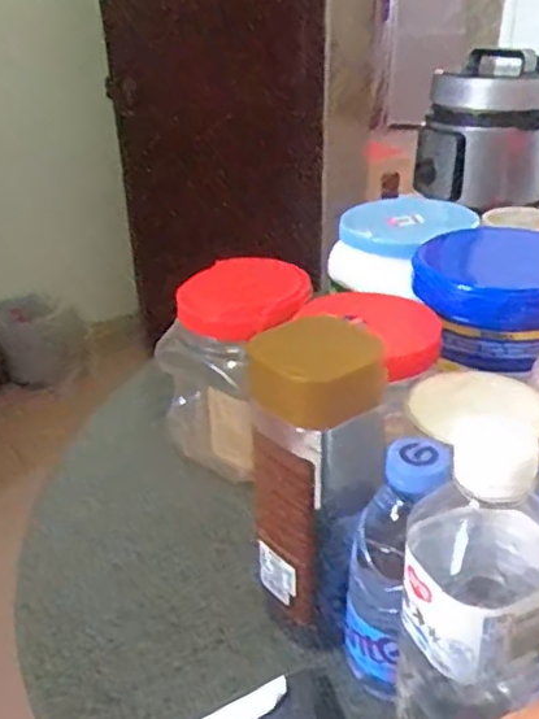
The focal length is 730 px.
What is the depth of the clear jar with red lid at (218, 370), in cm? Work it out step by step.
Edges: (268, 257), (198, 463)
Physical size: about 18.5 cm
Size in pixels = sqrt((268 - 198)^2 + (463 - 257)^2) = 218 px
Distance = focal length * physical size / size in pixels = 730 * 18.5 / 218 = 61.9 cm
